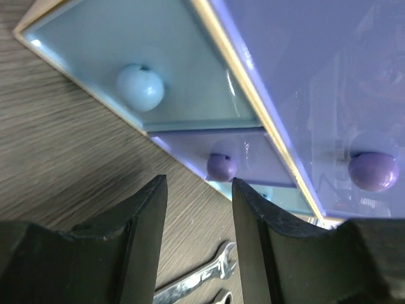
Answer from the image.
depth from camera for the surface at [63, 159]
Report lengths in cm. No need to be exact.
approx. 11 centimetres
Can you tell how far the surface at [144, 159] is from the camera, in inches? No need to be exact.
approx. 6 inches
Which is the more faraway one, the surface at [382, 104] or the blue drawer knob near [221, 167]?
the blue drawer knob near [221, 167]
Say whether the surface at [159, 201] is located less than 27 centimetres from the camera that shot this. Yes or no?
yes
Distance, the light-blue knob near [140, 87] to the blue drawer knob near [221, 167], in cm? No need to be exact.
approx. 7 centimetres
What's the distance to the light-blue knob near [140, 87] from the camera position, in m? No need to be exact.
approx. 0.09 metres
